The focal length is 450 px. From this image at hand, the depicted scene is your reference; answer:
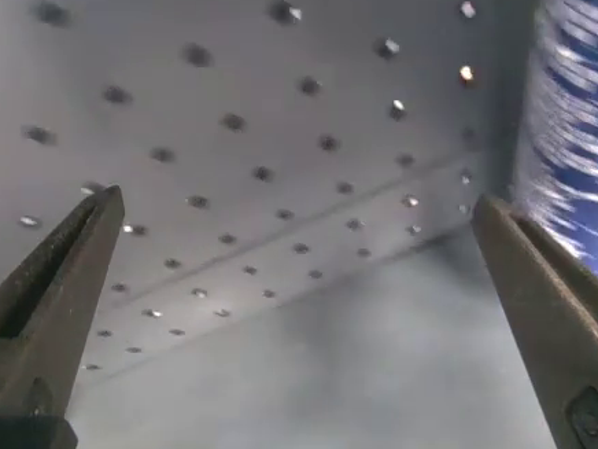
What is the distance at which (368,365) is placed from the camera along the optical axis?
197 mm

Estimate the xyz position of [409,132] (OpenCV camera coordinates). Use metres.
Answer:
(0.039, -0.033, 0.164)

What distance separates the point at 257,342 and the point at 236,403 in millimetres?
29

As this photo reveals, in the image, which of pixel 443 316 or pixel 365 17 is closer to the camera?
pixel 365 17

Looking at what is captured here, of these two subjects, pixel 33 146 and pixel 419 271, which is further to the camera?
pixel 419 271

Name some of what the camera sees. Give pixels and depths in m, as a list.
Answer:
- perforated back panel (207, 103): 0.129 m

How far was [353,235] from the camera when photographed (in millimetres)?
200

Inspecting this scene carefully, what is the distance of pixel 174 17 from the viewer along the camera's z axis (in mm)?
108

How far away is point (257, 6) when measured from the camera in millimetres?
113

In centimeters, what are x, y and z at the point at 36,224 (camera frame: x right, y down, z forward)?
(-8.6, 0.0, 14.0)

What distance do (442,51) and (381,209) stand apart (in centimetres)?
6.9

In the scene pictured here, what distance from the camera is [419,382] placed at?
0.617 ft

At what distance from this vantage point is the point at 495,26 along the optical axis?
0.464ft

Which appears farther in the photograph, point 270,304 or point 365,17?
point 270,304

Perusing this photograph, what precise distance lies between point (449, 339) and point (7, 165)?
0.177 metres

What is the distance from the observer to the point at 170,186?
14.7 cm

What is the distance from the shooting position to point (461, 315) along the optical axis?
0.200 meters

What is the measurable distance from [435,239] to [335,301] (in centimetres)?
5.6
